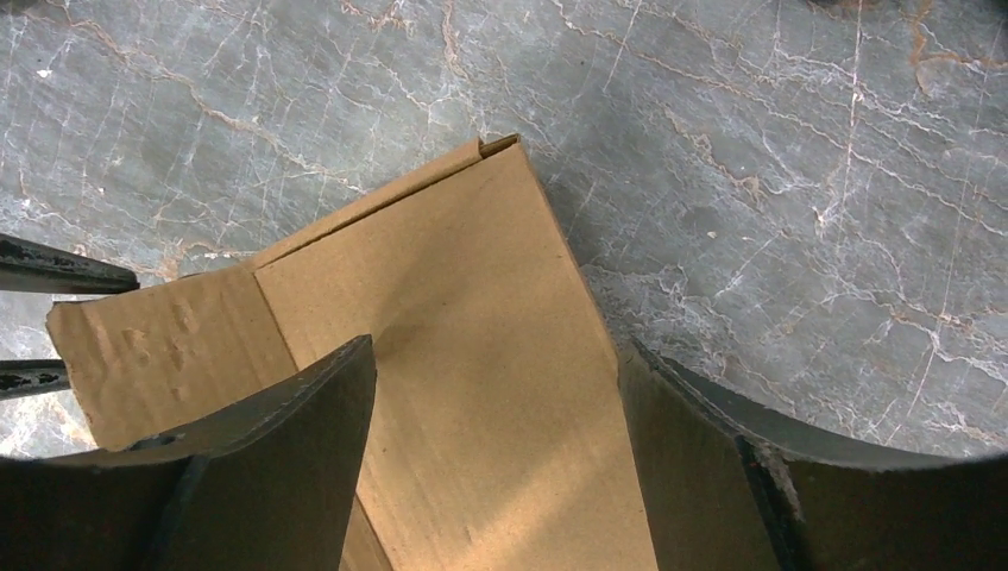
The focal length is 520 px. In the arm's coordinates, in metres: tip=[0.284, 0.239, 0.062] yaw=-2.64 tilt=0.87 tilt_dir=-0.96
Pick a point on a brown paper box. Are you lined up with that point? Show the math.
Brown paper box: pixel (435, 268)
Where the gripper would land if lowered straight down: (496, 344)
Error right in the image ≈ -0.018 m
Error up in the image ≈ 0.022 m
Image right, in the arm's axes = (cos(yaw), sin(yaw)) = (cos(-2.64), sin(-2.64)) = (-0.877, -0.481)
Image up, in the arm's axes = (-sin(yaw), cos(yaw)) = (0.481, -0.877)
Move = error right × image right + error up × image up = -0.018 × (-0.877, -0.481) + 0.022 × (0.481, -0.877) = (0.026, -0.011) m
Goal = tip + move = (0.284, 0.239) + (0.026, -0.011) = (0.310, 0.228) m
Length of the move = √(0.026² + (-0.011)²) = 0.028 m
Lined up (within 0.02 m)? 0.028 ≥ 0.02, so no
